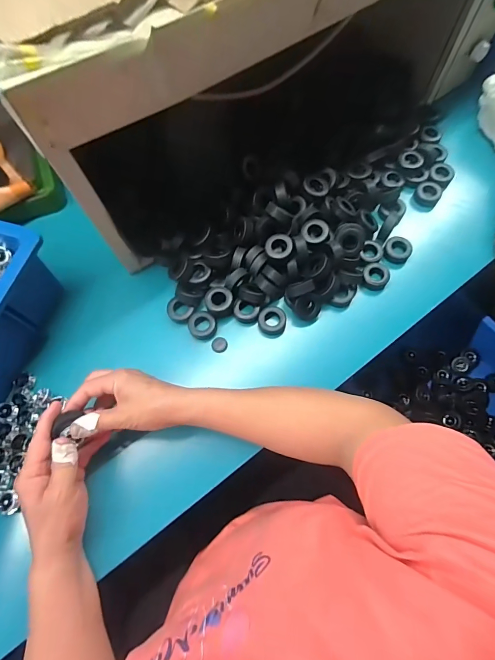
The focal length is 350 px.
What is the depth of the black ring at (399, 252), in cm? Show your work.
Opposite edges: (383, 250), (412, 250)
Physical size: about 4.1 cm
Apparent size = 412 - 383 = 29 px
Depth = focal length * physical size / apparent size = 350 * 4.1 / 29 = 49.5 cm
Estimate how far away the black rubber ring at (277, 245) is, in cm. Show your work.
Opposite edges: (264, 247), (293, 247)
Physical size: about 3.8 cm
Apparent size = 293 - 264 = 29 px
Depth = focal length * physical size / apparent size = 350 * 3.8 / 29 = 45.9 cm
